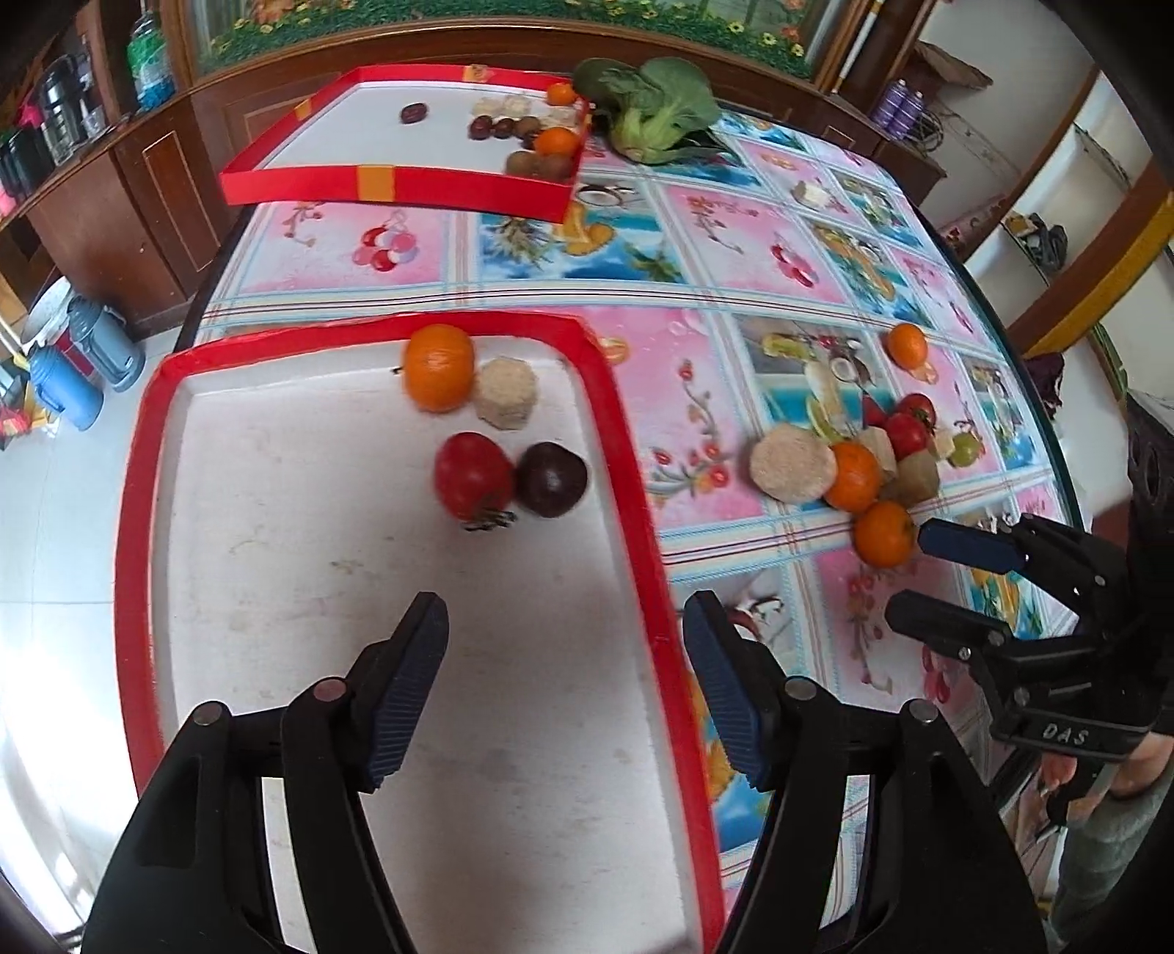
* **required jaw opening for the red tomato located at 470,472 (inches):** 1.1
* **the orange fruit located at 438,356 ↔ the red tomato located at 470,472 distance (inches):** 1.9
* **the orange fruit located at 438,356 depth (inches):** 6.5
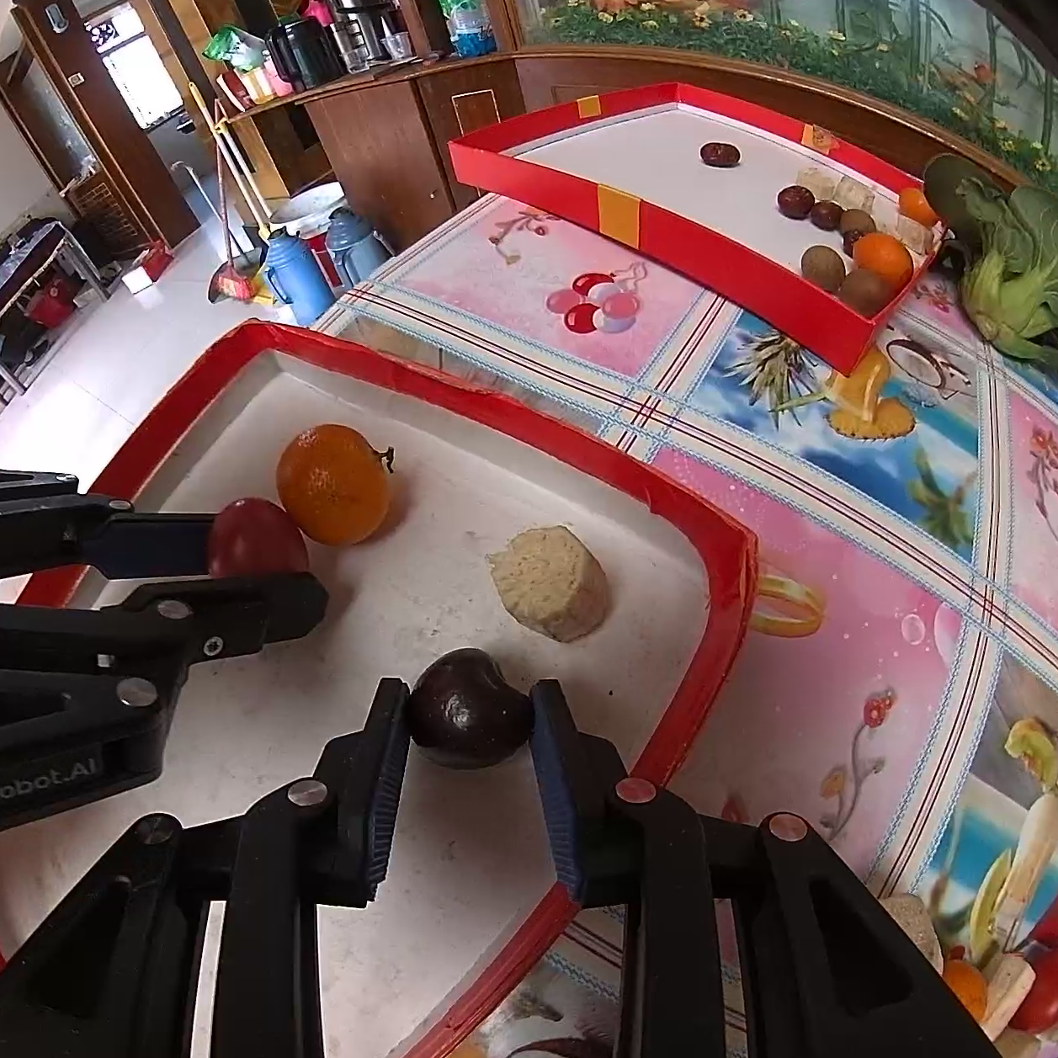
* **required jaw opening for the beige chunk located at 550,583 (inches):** 1.0
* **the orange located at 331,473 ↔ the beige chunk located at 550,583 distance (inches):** 2.5
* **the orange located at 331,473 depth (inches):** 5.3
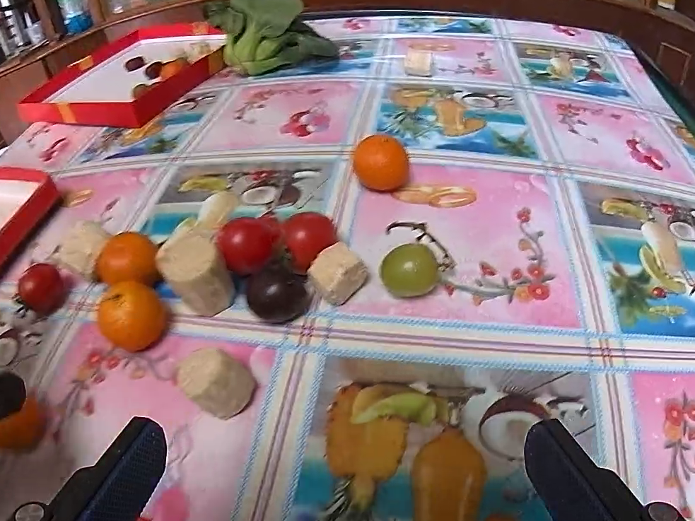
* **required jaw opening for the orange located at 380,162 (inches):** 1.3
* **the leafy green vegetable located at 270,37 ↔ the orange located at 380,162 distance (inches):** 10.6
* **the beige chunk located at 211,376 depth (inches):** 6.5
